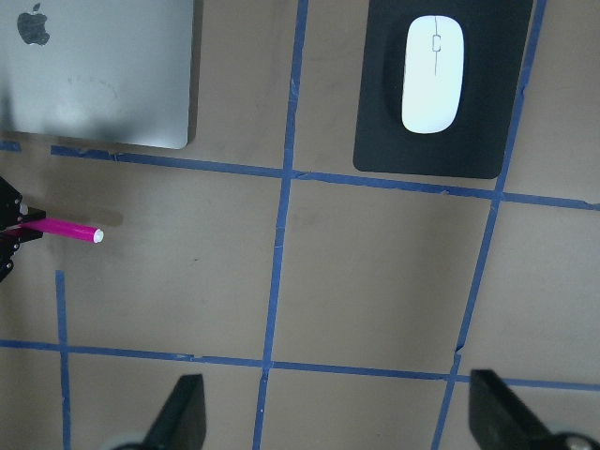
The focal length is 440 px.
How far is it, along the gripper's heading, from the fingertips to the pink pen? I need it in cm. -> 28.7 centimetres along the approach axis.
Where does the pink pen sit laterally compared with the fingertips? I need it in cm. -> 27.2 centimetres to the left.
L/R offset to the mouse from the tips? I need it in cm. -> Should be 11.7 centimetres to the right.
Along the viewing direction, how far away is the mouse? I need it in cm. -> Somewhere near 42.6 centimetres.
